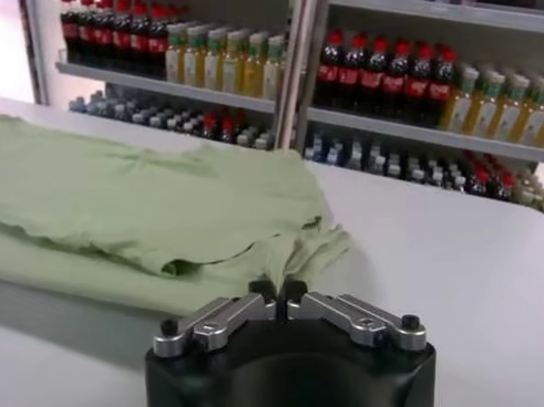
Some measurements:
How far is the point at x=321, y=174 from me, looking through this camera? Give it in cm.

55.4

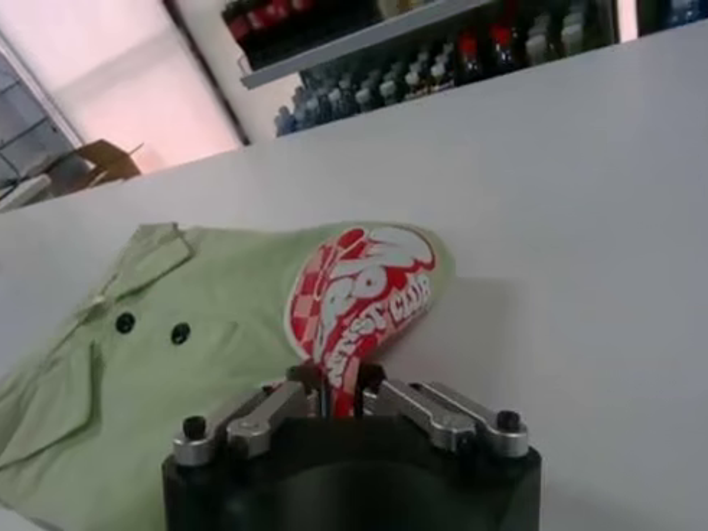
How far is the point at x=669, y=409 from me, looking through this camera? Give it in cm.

17.2

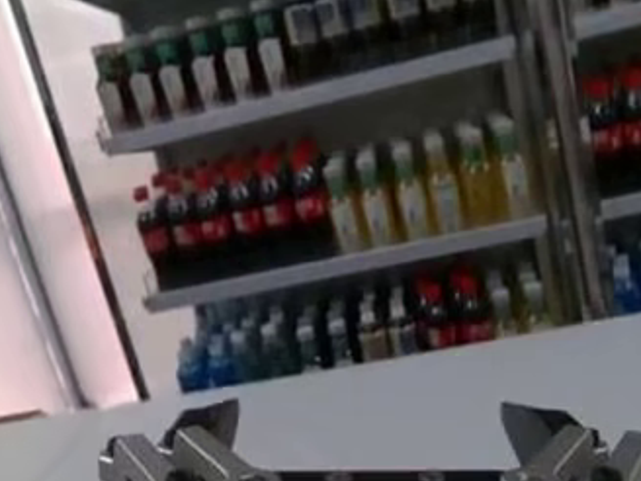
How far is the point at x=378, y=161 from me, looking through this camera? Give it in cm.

139.7

